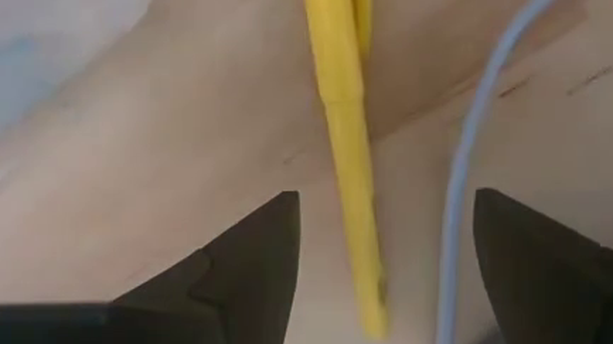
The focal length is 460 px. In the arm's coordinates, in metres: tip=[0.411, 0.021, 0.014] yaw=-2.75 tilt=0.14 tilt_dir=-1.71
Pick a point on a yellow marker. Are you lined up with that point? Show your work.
Yellow marker: pixel (339, 85)
Spot straight below the gripper: (378, 179)
Offset right in the image ≈ -0.011 m
Offset up in the image ≈ 0.027 m
Image right, in the arm's axes = (cos(yaw), sin(yaw)) = (cos(-2.75), sin(-2.75)) = (-0.924, -0.382)
Image up, in the arm's axes = (-sin(yaw), cos(yaw)) = (0.382, -0.924)
Move = offset right × image right + offset up × image up = -0.011 × (-0.924, -0.382) + 0.027 × (0.382, -0.924) = (0.020, -0.021) m
Goal = tip + move = (0.411, 0.021) + (0.020, -0.021) = (0.431, 0.000) m
Distance to move = √(0.020² + (-0.021)²) = 0.029 m
Lined up (within 0.02 m)? 0.029 ≥ 0.02, so no
